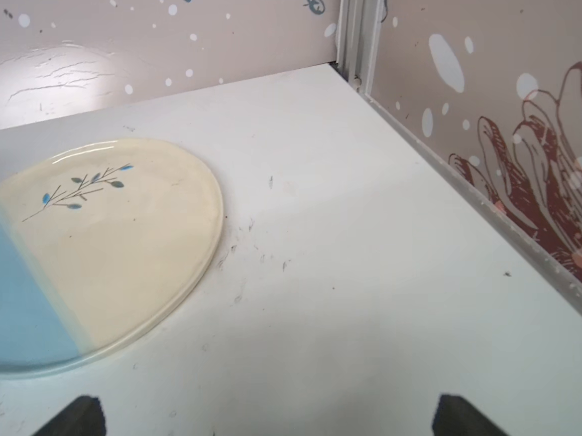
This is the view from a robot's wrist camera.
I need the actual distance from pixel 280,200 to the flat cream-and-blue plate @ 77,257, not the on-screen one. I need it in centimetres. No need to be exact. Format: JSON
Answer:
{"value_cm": 16}
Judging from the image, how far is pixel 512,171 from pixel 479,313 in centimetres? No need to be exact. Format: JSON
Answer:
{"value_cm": 15}
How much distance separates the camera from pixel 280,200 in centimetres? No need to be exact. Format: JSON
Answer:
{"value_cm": 28}
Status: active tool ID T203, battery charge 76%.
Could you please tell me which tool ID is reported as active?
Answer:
Tool ID T203.
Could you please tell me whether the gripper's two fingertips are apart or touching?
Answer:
They are apart.
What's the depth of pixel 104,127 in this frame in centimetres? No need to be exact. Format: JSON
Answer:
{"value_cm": 36}
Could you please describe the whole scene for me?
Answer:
A round, mostly flat piece of tableware rests on a white surface with some dark scuffs and specks. Behind and to the right are pinkish-beige panels decorated with white spots and drawn patterns. Two dark gripper tips show at the bottom edge.
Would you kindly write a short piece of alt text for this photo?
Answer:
A cream and blue plate with a leafy sprig design sits on a scuffed white surface.
